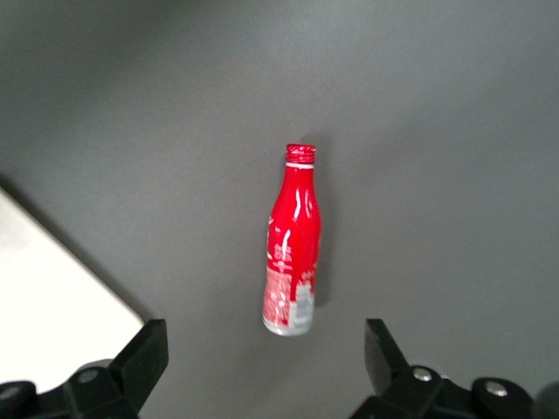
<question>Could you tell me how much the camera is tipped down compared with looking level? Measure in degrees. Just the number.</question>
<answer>79</answer>
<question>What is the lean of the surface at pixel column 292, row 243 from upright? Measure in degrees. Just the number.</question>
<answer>86</answer>
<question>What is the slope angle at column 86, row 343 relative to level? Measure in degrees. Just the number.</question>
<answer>1</answer>
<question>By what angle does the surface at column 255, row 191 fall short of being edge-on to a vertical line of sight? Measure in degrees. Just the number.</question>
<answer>90</answer>
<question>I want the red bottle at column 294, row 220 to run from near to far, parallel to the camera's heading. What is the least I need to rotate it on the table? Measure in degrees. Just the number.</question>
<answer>0</answer>
